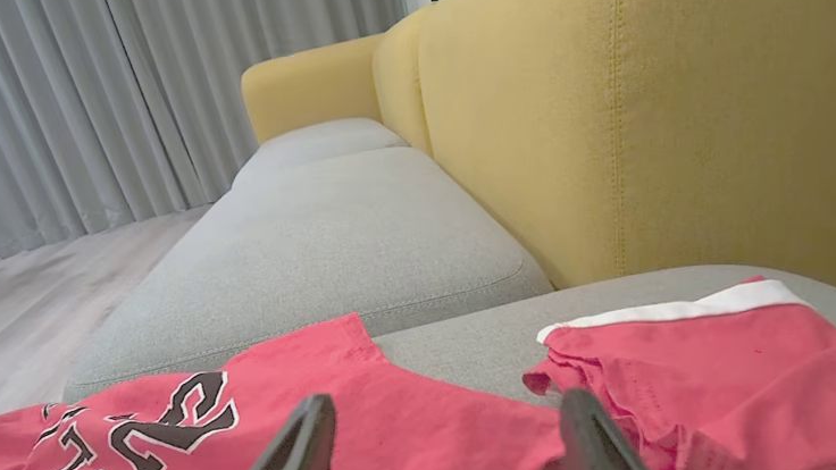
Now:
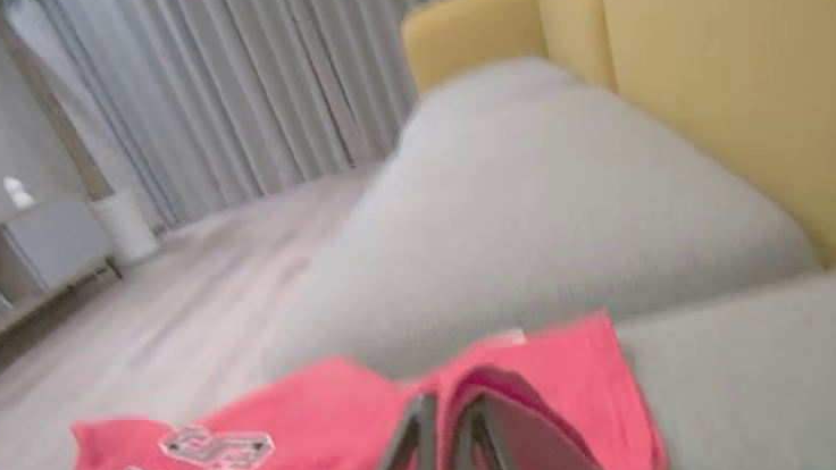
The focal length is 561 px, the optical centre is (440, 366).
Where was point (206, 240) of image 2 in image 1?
[14, 277]
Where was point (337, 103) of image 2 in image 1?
[174, 146]
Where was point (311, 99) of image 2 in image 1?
[145, 139]
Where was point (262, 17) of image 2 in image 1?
[93, 53]
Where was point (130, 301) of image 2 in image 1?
out of view
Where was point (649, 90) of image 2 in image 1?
[452, 156]
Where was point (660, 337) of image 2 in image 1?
[398, 337]
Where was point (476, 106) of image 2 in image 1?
[307, 158]
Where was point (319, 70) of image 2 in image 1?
[155, 112]
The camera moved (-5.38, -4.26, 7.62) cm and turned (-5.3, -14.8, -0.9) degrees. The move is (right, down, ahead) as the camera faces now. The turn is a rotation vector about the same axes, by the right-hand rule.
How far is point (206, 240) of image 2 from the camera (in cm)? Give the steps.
Same point in image 1: (14, 277)
Lens distortion: small
With the camera's turn undone = (14, 277) rotated by (5.3, 14.8, 0.9) degrees = (205, 234)
Parallax in y = 234 - 240 = -6 px, too small to triangulate
Depth ~ 302.7 cm
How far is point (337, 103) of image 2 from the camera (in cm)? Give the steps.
Same point in image 1: (174, 146)
Lens distortion: small
With the camera's turn undone = (174, 146) rotated by (5.3, 14.8, 0.9) degrees = (332, 102)
Parallax in x = 332 - 337 = -5 px, too small to triangulate
Depth ~ 332.2 cm
